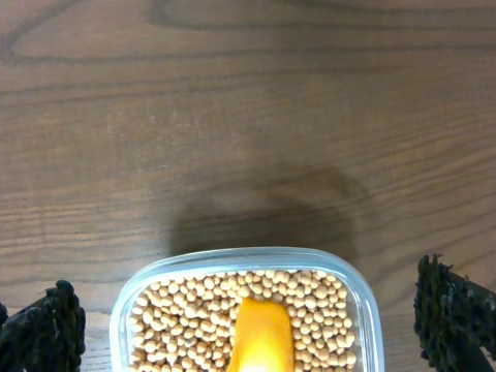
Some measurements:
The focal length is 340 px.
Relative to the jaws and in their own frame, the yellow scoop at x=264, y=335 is 2 cm right, 9 cm down and 7 cm forward.
